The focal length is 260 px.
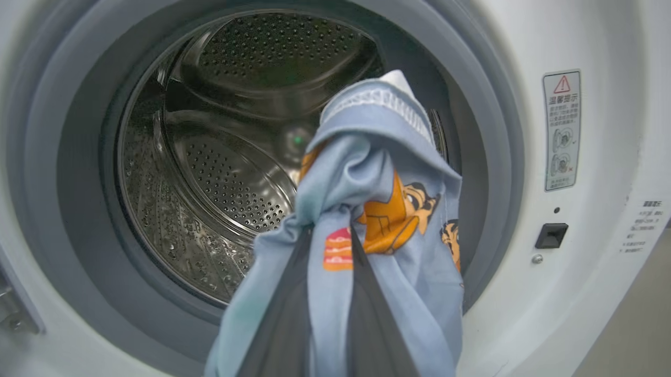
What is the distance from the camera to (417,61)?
15.9 cm

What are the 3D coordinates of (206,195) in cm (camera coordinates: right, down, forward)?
(-23.8, 2.1, 48.1)

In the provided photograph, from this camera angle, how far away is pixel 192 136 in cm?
44.3

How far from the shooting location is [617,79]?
14.4cm

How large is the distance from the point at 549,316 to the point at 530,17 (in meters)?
0.230

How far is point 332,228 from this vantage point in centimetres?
8.1

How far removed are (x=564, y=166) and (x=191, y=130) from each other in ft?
1.593

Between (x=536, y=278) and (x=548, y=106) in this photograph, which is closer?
(x=548, y=106)

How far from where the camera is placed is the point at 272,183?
0.489 meters

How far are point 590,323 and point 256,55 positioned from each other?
498 mm

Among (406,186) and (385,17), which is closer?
(406,186)

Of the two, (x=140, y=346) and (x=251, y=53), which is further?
(x=251, y=53)

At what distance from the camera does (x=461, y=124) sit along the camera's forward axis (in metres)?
0.164

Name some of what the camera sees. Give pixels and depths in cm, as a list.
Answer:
- shiny perforated steel drum (225, 177): 47.6 cm
- clothes (367, 173): 8.5 cm
- smooth blue-grey rubber gasket (79, 209): 15.5 cm
- washing machine (603, 292): 19.9 cm

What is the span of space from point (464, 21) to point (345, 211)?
0.119m

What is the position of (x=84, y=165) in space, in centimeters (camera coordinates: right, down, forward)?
(-15.3, -1.1, 15.3)

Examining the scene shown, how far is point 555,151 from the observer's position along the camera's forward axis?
0.542ft

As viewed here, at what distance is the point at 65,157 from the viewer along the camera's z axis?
0.135 meters
